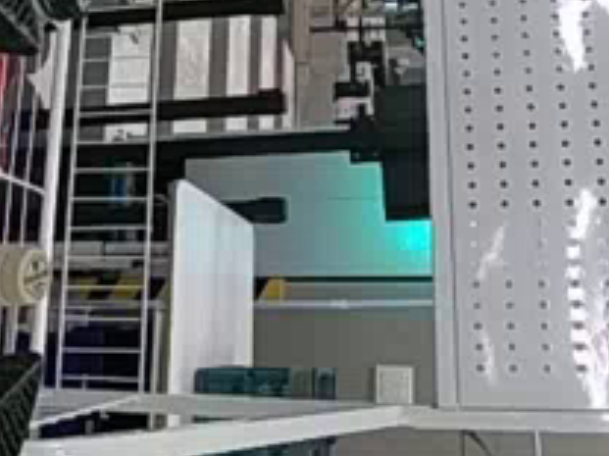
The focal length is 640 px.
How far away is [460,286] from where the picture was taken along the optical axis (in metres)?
0.496

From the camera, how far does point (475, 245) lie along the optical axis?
1.638 ft

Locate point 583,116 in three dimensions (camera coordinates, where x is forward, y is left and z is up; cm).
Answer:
(50.4, -22.0, 8.8)

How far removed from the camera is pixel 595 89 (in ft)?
1.664

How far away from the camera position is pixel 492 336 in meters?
0.487

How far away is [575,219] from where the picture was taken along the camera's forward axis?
1.615 feet

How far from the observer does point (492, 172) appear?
50.7 centimetres

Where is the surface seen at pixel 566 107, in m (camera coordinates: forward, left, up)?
(0.508, -0.208, 0.096)

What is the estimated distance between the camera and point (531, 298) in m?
0.487

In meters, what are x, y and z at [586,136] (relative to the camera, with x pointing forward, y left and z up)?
(0.500, -0.220, 0.072)

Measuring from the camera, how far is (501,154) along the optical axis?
50.8cm

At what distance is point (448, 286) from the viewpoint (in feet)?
1.631
